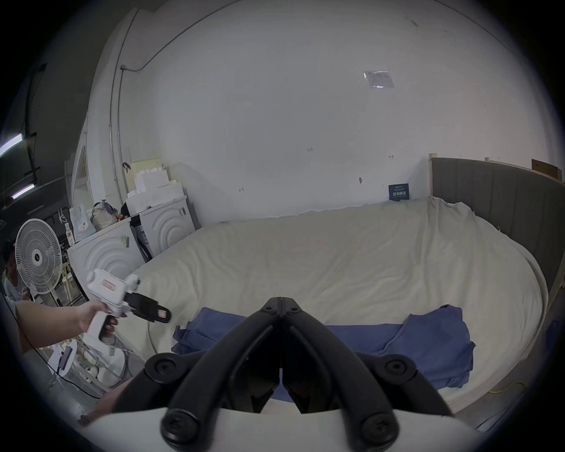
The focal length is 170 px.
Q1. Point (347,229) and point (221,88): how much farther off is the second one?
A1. 347 millimetres

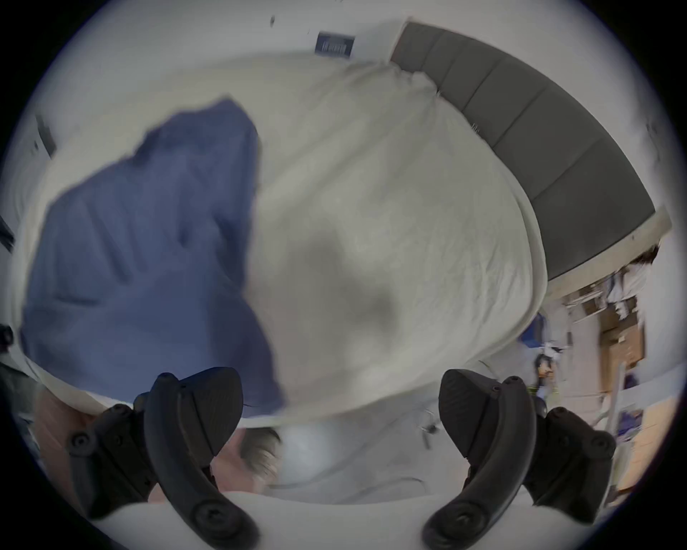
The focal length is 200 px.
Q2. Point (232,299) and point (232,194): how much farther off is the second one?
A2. 32 millimetres

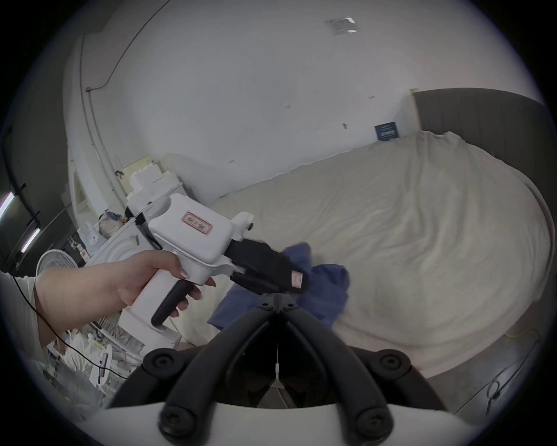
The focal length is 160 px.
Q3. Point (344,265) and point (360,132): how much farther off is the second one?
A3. 671 millimetres

